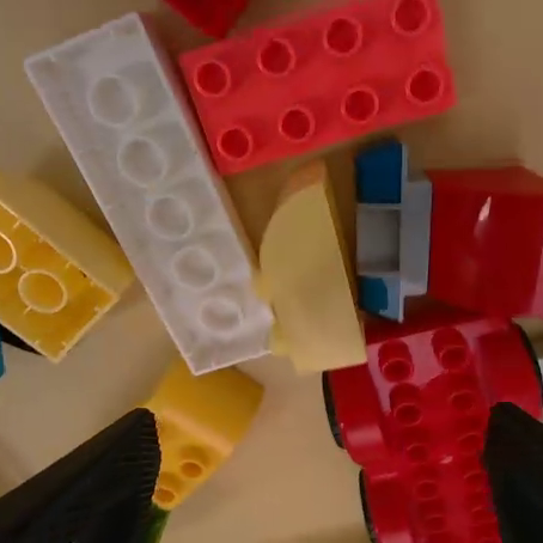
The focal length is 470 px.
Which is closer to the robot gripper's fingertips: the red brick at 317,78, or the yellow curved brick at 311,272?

the yellow curved brick

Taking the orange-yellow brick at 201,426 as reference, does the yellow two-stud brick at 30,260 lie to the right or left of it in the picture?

left

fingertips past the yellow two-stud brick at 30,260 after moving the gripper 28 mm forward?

no

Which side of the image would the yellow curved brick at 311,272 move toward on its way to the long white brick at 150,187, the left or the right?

left

